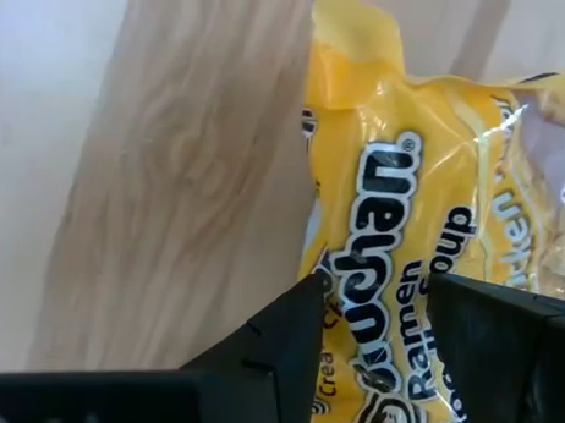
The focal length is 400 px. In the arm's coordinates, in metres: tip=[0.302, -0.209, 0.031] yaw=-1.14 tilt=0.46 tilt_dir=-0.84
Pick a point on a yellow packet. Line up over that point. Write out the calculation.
Yellow packet: at (434, 232)
Spot straight below the gripper: (375, 292)
Error right in the picture ≈ 0.009 m
Error up in the picture ≈ 0.019 m
Picture right, in the arm's axes = (cos(yaw), sin(yaw)) = (cos(-1.14), sin(-1.14)) = (0.418, -0.909)
Picture up, in the arm's axes = (-sin(yaw), cos(yaw)) = (0.909, 0.418)
Move = error right × picture right + error up × picture up = 0.009 × (0.418, -0.909) + 0.019 × (0.909, 0.418) = (0.021, 0.000) m
Goal = tip + move = (0.302, -0.209) + (0.021, 0.000) = (0.323, -0.209) m
Distance to move = √(0.021² + 0.000²) = 0.021 m
Already lined up (within 0.02 m)? 0.021 ≥ 0.02, so no
